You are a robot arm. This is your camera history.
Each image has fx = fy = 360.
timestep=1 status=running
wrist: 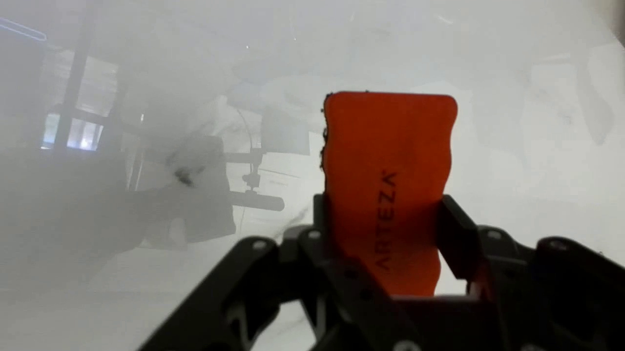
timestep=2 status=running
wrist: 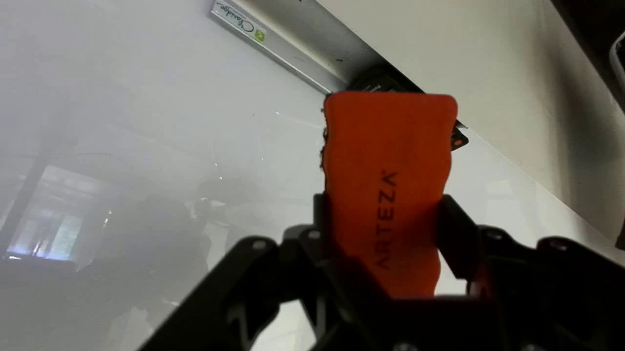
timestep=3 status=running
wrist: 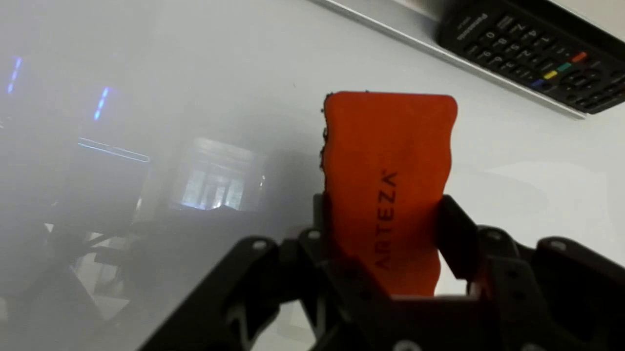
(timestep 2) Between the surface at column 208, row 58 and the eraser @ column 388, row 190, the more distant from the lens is the surface at column 208, row 58.
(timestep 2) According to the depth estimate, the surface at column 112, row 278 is 24.5 cm from the camera.
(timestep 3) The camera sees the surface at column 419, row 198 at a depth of 15.1 cm.
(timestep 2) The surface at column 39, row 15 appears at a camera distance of 23.3 cm.
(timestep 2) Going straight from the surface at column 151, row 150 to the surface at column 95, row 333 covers 12.9 cm.
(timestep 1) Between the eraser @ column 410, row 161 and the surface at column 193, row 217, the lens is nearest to the eraser @ column 410, row 161.
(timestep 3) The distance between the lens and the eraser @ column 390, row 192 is 15.0 cm.
